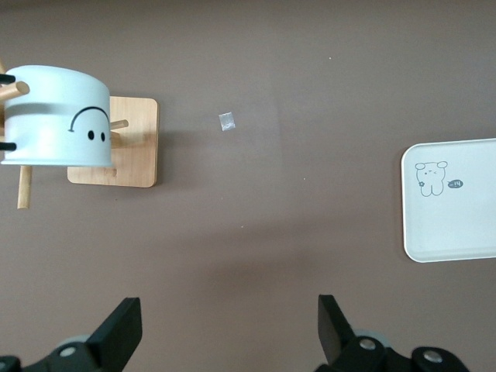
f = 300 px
**Question:** Sideways and up-down adjustment to point the claw at the small silvery scrap?
**Answer:** left by 3.2 cm, up by 14.9 cm

**Question:** Where's the wooden rack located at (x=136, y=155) relative to you, gripper frame, all three ways?
**Answer:** left by 19.7 cm, up by 9.0 cm, forward by 38.9 cm

**Question:** Operator question: how far should I jog the arm left/right and up/down to center on the cup?
**Answer:** left by 16.4 cm, up by 11.9 cm

**Question:** Approach-axis distance from fingertips to the cup, please.
**Answer:** approximately 11.6 cm

